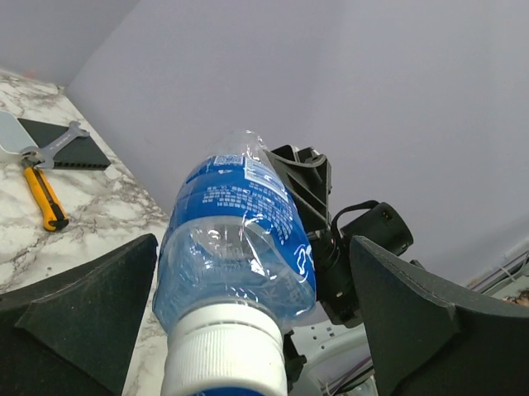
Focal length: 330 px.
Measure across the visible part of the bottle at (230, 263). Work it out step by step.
True span ≈ 5.3 cm
Endpoints: (159, 263), (312, 263)
Span in the image = 312 − 159 = 153 px
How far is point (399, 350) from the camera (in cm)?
9.4
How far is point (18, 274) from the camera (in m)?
0.404
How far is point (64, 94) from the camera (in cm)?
81.2
